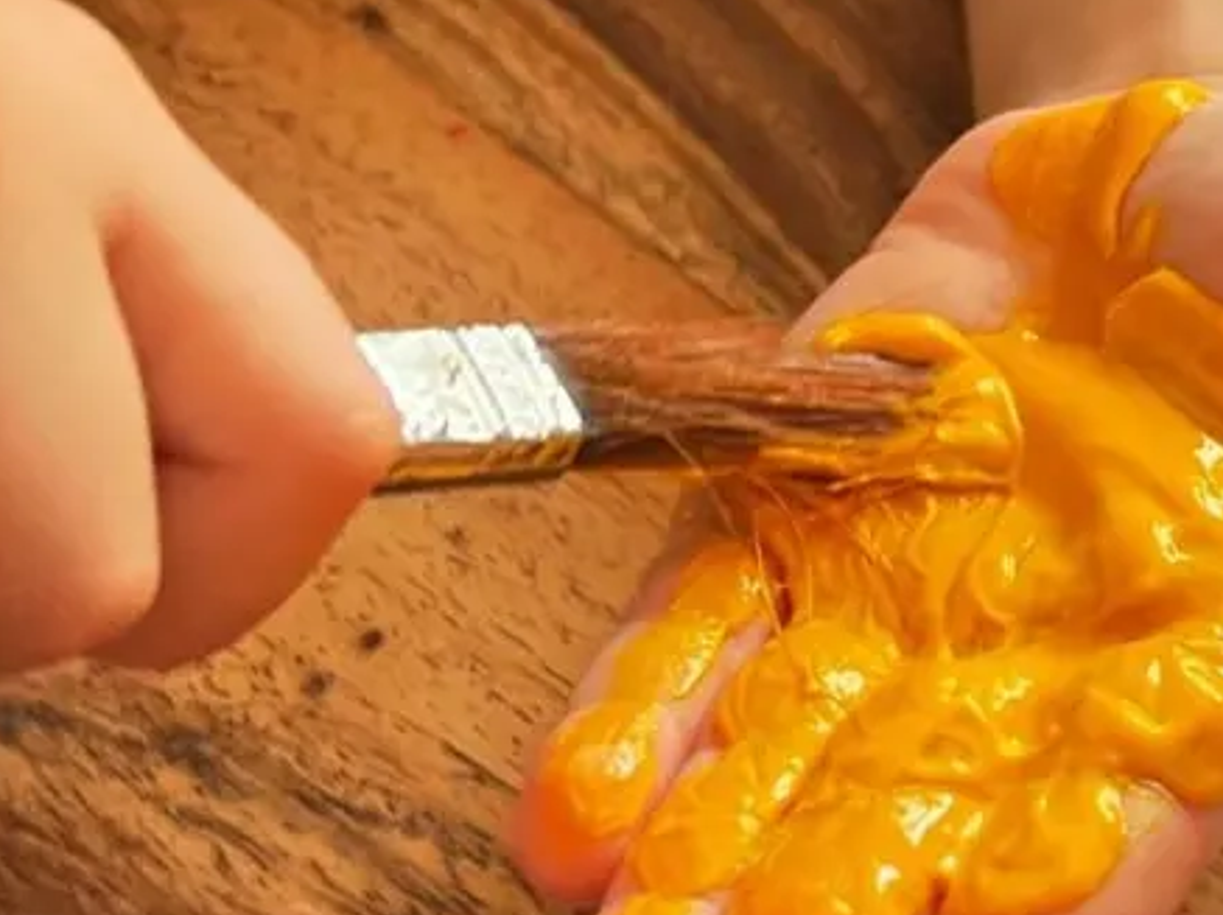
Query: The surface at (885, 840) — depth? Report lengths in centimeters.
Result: Close to 41.5 cm.
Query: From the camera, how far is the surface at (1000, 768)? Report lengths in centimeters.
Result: 42.2 cm.
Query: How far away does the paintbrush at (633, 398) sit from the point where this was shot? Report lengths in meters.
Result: The paintbrush at (633, 398) sits about 0.409 m away.
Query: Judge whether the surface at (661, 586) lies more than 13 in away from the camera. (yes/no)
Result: Yes
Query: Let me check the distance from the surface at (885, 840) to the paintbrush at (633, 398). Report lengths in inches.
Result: Roughly 2.0 in.
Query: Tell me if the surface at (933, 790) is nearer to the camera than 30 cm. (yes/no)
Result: No
